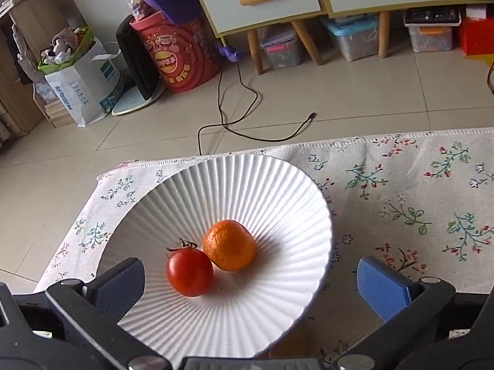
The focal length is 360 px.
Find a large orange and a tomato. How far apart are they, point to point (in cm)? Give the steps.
Large orange: pixel (228, 242), depth ≈ 26.4 cm
Tomato: pixel (188, 268), depth ≈ 26.4 cm
Difference across the image ≈ 3.7 cm
Depth difference = 26.4 − 26.4 = 0.0 cm
Distance = √(difference across the image² + depth difference²) = √(3.7² + 0.0²) = 3.7 cm
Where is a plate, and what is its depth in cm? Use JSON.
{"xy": [249, 307], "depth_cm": 24.4}
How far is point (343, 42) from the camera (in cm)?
106.6
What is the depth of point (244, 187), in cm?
32.0
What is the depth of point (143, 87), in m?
1.307
